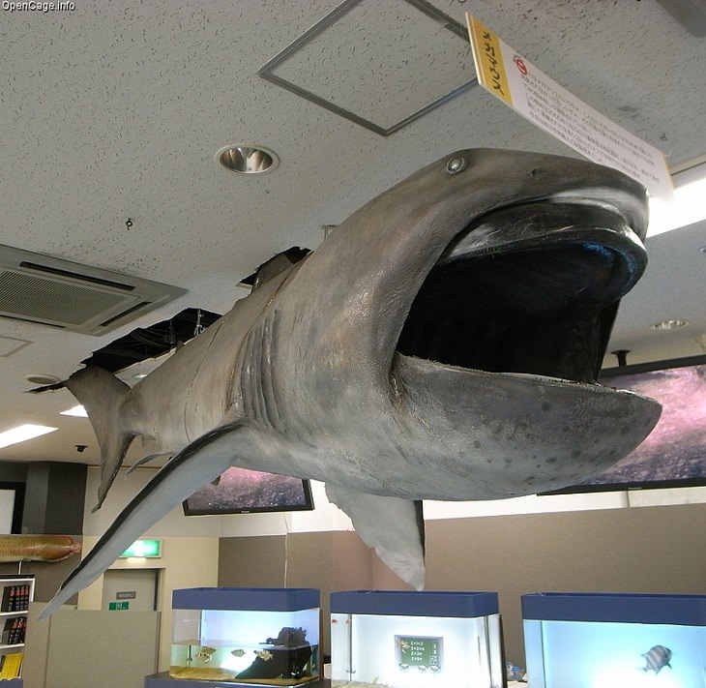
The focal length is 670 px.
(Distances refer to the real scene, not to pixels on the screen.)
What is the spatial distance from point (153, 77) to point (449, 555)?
5.21 m

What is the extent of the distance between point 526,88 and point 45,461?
373 inches

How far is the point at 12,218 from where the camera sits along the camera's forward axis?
7.13ft

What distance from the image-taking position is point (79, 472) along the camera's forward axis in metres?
9.63

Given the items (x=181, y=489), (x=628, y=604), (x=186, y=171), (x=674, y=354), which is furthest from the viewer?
(x=674, y=354)

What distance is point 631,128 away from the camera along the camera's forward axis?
1761 millimetres

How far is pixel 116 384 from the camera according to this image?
119 inches

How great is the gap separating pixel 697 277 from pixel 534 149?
55.2 inches

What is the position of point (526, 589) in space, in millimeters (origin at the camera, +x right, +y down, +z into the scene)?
(1399, 1979, 5375)

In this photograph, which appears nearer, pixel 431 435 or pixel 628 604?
pixel 431 435

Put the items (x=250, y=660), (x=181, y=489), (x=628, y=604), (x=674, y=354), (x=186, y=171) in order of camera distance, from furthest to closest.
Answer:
1. (x=250, y=660)
2. (x=674, y=354)
3. (x=628, y=604)
4. (x=186, y=171)
5. (x=181, y=489)

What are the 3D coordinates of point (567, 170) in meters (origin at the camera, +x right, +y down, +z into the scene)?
(0.29, -0.23, 0.89)

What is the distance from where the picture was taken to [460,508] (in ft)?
19.5

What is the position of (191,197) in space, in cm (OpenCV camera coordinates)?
(-50, -46, 209)

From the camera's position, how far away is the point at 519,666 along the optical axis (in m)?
5.30

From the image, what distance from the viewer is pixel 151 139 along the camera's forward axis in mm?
1772

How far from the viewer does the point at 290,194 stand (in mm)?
2061

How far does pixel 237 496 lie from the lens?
19.0ft

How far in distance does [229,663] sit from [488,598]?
2222mm

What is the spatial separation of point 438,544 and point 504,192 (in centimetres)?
549

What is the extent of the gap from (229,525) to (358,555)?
348 centimetres

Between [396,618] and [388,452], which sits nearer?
[388,452]

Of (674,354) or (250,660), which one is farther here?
(250,660)
